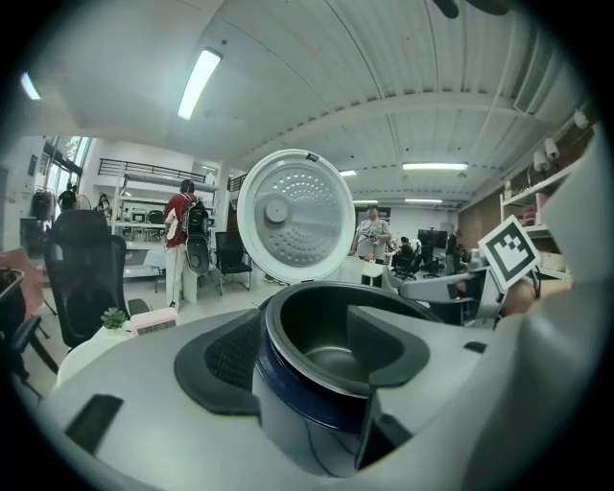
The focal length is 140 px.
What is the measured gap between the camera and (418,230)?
13.902ft

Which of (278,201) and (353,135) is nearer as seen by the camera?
(278,201)

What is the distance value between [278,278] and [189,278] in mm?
1996

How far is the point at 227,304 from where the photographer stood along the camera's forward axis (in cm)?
179.0

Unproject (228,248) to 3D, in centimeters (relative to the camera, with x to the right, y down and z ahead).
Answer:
(-130.7, 14.9, 231.9)

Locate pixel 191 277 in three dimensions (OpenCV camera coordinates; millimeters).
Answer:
(-1478, 490, 1570)

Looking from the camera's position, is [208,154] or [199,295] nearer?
[199,295]

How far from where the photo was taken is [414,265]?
3.643 metres

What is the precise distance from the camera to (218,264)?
78.42 inches

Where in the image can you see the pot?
[326,354]

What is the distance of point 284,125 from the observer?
80.89 inches

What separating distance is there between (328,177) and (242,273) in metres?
2.947

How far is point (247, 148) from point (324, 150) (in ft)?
5.600

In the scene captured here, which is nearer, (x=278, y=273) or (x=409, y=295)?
(x=409, y=295)

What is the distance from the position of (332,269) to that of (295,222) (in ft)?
0.436

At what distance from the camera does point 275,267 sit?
0.249m

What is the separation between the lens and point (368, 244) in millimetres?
2210

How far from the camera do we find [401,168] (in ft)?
9.623
